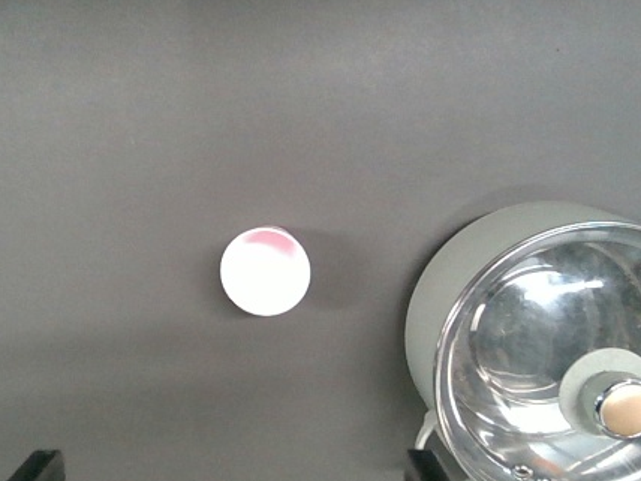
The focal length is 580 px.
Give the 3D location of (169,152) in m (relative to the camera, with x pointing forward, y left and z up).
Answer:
(0.556, 0.147, 0.086)

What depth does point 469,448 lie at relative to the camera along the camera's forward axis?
47.3cm

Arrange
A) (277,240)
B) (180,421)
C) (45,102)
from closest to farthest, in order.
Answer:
(277,240) → (45,102) → (180,421)

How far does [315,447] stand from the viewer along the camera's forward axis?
2.013 ft

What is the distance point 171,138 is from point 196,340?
206 millimetres

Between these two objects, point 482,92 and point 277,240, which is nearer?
point 277,240

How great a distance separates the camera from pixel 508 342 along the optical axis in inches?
21.88

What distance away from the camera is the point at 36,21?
53.0 centimetres

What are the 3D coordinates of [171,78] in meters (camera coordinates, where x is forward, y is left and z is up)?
(0.546, 0.142, 0.154)

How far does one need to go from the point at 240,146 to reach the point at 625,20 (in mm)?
368

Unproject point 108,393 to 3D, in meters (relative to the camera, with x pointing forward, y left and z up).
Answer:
(0.592, 0.226, -0.163)

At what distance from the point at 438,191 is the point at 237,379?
278 millimetres

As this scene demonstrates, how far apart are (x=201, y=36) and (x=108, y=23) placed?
0.089 metres

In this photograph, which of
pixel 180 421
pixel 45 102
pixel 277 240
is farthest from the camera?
pixel 180 421

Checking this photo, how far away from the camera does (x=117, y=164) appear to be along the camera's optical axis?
1.821 ft

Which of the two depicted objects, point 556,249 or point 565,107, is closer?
point 556,249

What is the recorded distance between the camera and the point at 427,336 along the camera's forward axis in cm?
49.6

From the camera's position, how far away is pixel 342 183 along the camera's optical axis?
22.46 inches

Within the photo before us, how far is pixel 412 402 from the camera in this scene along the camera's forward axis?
611 millimetres

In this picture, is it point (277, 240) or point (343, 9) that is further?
point (343, 9)

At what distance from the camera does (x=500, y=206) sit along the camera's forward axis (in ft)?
1.909

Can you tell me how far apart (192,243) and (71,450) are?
0.270 m

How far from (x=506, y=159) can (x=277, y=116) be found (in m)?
0.222
